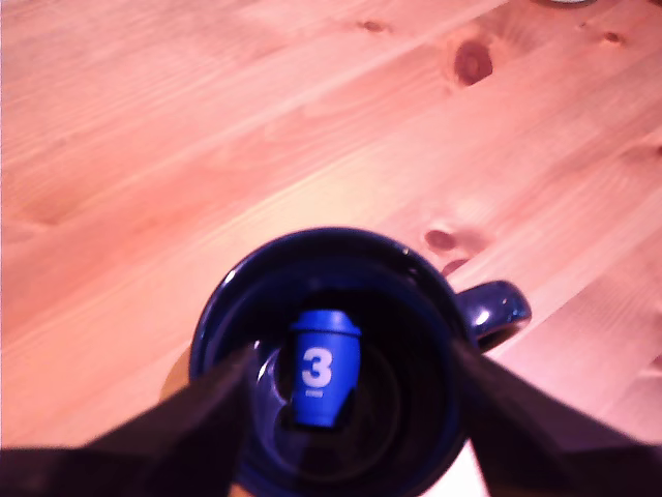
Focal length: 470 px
Operator: How far off is the spot at (589, 320) from whoever took this picture?
Robot: 237 mm
Operator: Camera distance of the spot at (71, 326)?
Robot: 221 mm
Operator: Is the spot at (289, 85) in front of the spot at (63, 238), as seen from the camera? Answer yes or no.
Robot: No
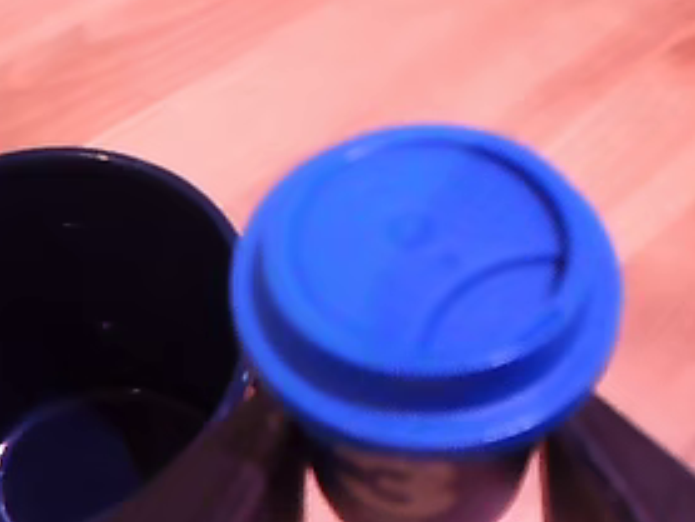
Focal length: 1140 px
Operator: How far off is the spot at (81, 164) from whoever took this picture?
Robot: 223 mm
Operator: Camera distance of the spot at (264, 460)?
Robot: 110 mm
Operator: Is the spot at (99, 53) in front of the spot at (3, 176), as seen from the camera? Answer yes or no.
Robot: No
